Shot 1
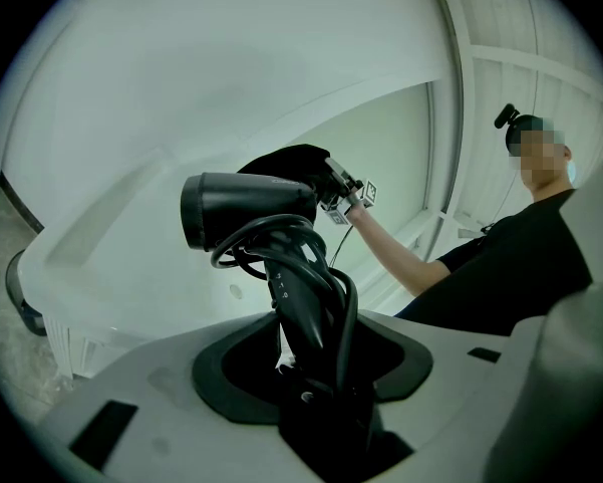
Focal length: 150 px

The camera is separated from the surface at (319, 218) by 99.7 cm.
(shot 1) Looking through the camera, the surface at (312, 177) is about 35.4 cm away.
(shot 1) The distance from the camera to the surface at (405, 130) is 86.3 cm.
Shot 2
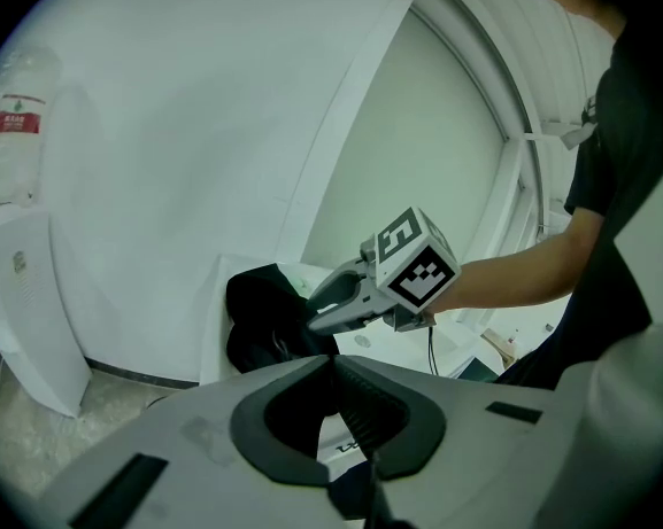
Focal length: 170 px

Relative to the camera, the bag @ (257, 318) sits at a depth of 25.5 cm.
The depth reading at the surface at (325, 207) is 72.0 cm.
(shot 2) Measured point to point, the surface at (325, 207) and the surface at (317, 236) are 13.4 cm apart.
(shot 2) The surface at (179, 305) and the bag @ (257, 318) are 47.1 cm apart.
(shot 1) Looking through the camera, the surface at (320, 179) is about 36.8 cm away.
